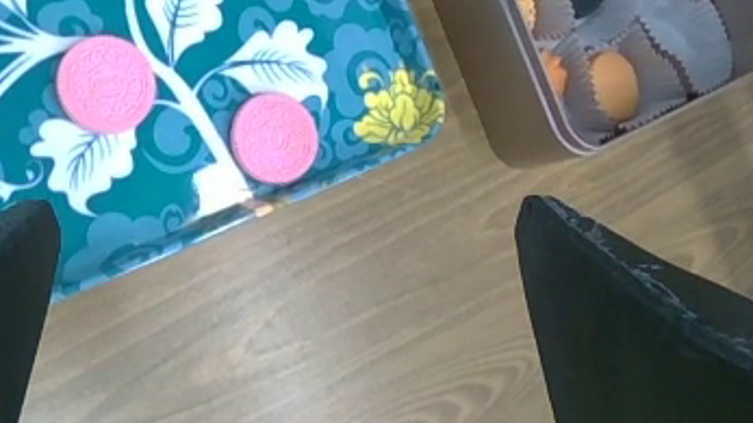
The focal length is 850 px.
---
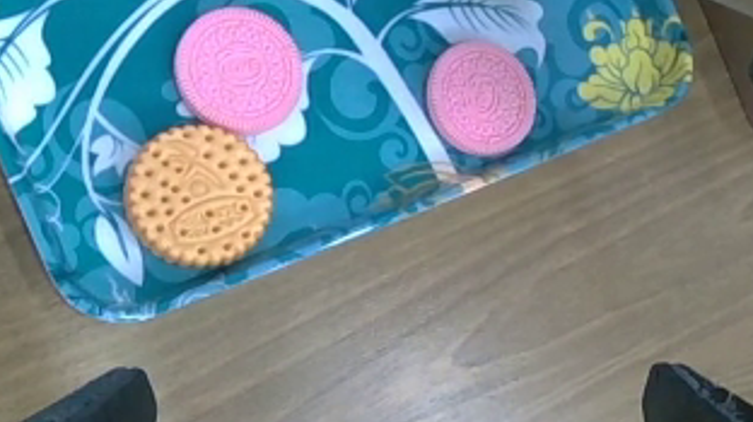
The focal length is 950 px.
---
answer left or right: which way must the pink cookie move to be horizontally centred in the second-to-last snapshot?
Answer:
Right
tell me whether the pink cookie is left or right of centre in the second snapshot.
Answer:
Left
